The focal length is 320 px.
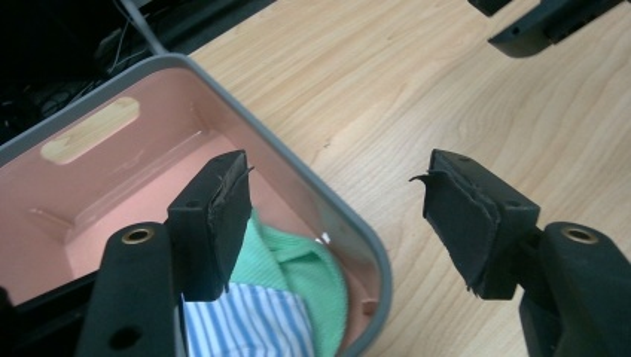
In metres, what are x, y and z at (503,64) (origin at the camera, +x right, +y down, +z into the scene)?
(0.182, -0.111, 0.311)

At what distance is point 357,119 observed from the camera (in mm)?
308

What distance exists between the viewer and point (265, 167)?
9.92 inches

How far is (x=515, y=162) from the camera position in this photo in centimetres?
25.5

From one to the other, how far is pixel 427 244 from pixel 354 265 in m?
0.058

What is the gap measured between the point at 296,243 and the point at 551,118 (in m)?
0.236

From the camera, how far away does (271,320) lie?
7.89 inches

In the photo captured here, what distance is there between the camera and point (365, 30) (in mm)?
378

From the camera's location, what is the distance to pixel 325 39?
1.257 ft

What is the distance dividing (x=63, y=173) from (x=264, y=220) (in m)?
0.178

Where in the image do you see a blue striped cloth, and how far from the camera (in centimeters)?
[246,322], 19.9 centimeters

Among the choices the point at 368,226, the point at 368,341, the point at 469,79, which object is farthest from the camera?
the point at 469,79

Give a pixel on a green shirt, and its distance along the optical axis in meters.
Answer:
(313, 271), 0.230 meters

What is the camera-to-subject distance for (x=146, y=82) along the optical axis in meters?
0.275

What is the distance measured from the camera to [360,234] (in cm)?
15.5

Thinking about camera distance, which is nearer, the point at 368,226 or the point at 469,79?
the point at 368,226

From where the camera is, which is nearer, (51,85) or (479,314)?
(479,314)

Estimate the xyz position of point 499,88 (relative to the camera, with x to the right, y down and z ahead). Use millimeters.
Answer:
(170, -83, 296)

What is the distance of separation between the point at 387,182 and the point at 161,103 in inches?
8.39
